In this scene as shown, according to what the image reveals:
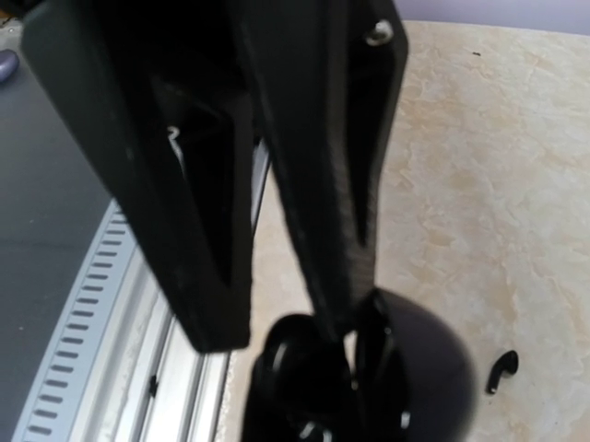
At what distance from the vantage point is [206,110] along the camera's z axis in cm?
11.5

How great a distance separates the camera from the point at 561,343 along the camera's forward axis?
0.926ft

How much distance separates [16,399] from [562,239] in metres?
0.414

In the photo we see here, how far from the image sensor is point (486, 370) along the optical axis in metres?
0.275

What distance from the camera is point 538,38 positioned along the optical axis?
1.847 feet

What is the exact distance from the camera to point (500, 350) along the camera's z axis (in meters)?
0.284

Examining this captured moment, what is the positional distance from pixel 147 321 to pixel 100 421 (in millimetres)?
74

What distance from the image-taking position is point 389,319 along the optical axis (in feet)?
0.278

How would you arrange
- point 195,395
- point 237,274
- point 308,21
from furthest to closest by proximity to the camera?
point 195,395 → point 237,274 → point 308,21

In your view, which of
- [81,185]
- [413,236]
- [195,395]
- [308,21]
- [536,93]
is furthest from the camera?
[536,93]

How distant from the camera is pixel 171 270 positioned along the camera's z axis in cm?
8.3

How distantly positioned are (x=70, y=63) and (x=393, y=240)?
11.71 inches

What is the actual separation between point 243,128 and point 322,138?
0.062 meters

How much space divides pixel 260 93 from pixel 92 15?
0.121 feet

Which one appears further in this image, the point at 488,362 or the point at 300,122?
the point at 488,362

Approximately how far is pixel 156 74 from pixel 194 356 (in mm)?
235

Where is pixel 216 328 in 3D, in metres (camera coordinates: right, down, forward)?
(-0.014, 0.020, 0.088)

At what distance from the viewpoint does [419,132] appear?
43.5 centimetres

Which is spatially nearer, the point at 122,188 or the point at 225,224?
the point at 122,188

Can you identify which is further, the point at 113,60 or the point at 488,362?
the point at 488,362

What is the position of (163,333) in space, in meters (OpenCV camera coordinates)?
(-0.085, 0.076, 0.306)

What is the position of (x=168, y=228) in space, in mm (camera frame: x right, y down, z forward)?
(-22, 1, 82)

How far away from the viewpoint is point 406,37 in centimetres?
10.8
